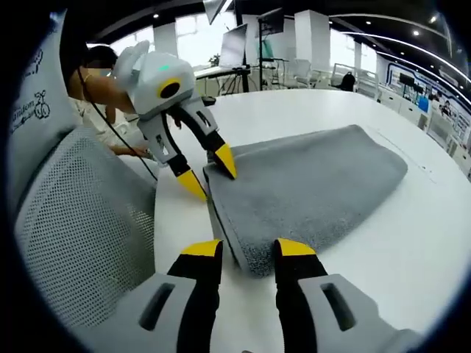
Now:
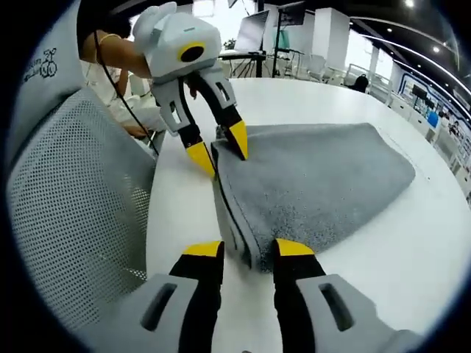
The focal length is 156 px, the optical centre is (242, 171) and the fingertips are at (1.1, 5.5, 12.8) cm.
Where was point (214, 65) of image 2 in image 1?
[192, 95]
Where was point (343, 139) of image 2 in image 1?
[330, 145]
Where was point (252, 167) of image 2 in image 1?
[241, 185]
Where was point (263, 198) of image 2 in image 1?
[253, 214]
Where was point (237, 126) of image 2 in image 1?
[222, 150]
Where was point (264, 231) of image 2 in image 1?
[257, 244]
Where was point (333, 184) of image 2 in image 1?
[322, 192]
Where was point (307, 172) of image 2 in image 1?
[295, 183]
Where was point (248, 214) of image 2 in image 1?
[240, 230]
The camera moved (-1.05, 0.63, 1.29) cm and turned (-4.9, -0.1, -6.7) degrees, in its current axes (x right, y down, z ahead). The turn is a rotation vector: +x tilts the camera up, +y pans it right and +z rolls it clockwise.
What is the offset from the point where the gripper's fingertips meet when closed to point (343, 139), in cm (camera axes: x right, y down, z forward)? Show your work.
Same point in image 1: (330, 145)
Lens distortion: too large to triangulate
Depth ~ 22.1 cm
Right of the camera ~ 17.0 cm
Down from the camera ~ -5.5 cm
From the fingertips = (right, down, depth) - fingertips = (17.0, -5.5, 22.1) - (1.1, 5.5, 12.8) = (15.9, -11.0, 9.3) cm
Would closing now pinch that exact spot? no
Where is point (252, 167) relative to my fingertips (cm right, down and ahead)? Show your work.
Same point in image 1: (241, 185)
Lens distortion: too large to triangulate
Depth ~ 18.5 cm
Right of the camera = (x - centre x) * depth / focal length = (252 - 242) * 18.5 / 156 = 1.2 cm
Down from the camera = (y - centre y) * depth / focal length = (167 - 171) * 18.5 / 156 = -0.5 cm
From the fingertips = (right, down, depth) - fingertips = (1.2, -0.5, 18.5) - (1.1, 5.5, 12.8) = (0.1, -6.0, 5.7) cm
Would closing now pinch that exact spot? no
